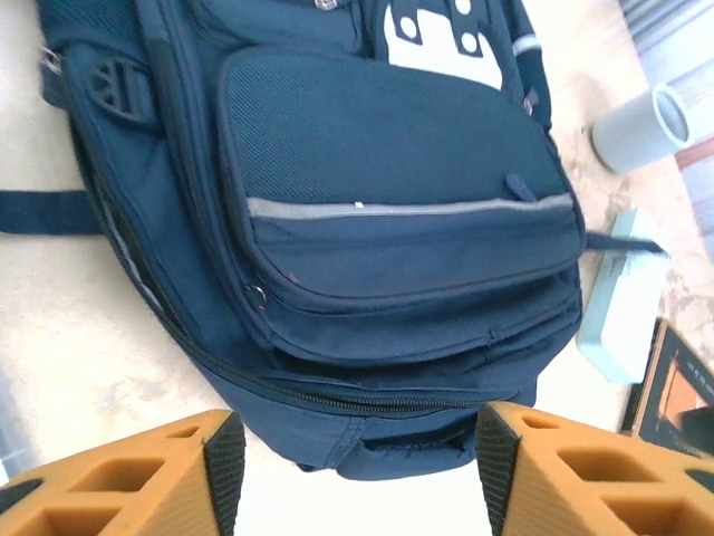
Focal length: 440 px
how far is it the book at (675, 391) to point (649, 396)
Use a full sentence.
Measured in 3D, the distance from the book at (675, 391) to point (649, 396) is 4.5 cm.
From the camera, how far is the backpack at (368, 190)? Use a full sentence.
The backpack at (368, 190) is at a depth of 22.4 cm.
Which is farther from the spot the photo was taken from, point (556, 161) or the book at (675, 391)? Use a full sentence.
Comparing how far point (556, 161) and the book at (675, 391) are from the camera, the farther is the book at (675, 391).
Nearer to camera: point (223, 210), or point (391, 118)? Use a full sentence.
Of point (223, 210) and point (391, 118), the lower depth value goes to point (223, 210).
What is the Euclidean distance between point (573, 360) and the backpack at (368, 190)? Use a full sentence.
Measured point to point, point (573, 360) and the backpack at (368, 190) are 27.7 cm apart.
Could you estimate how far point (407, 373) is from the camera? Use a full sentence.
From the viewpoint of this photo, point (407, 373) is 21.4 cm away.
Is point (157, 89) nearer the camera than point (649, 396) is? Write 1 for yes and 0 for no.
1
